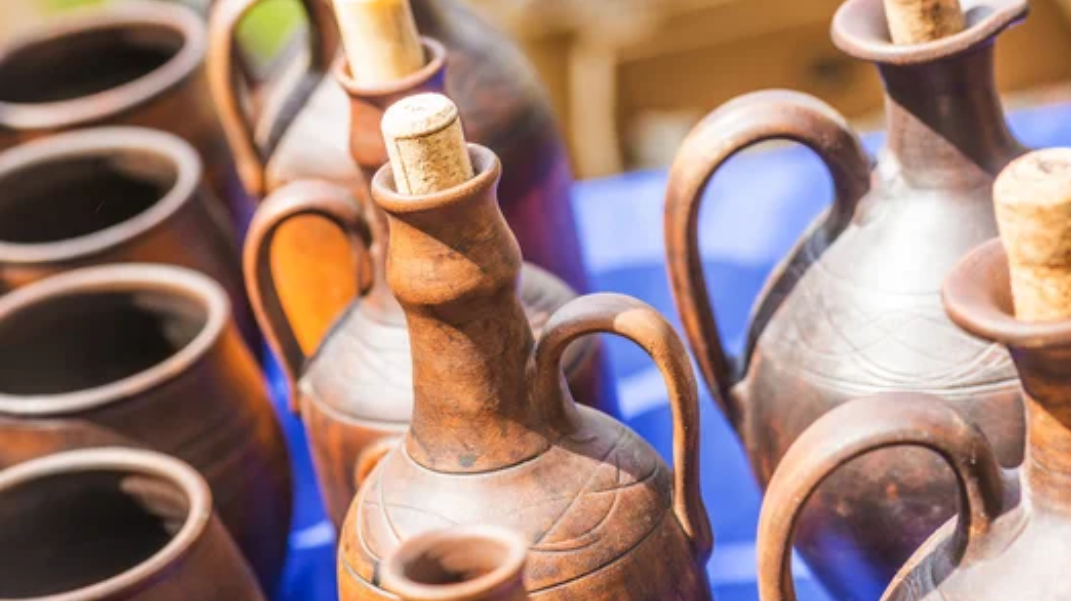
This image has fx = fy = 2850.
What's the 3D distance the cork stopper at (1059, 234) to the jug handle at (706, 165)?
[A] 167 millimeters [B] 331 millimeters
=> A
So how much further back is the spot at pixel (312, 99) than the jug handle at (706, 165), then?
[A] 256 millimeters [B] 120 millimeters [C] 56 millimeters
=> B
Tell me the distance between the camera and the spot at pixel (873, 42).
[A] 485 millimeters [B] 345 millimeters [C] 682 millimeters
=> C
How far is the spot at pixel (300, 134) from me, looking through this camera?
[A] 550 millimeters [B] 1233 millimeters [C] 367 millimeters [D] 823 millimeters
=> D
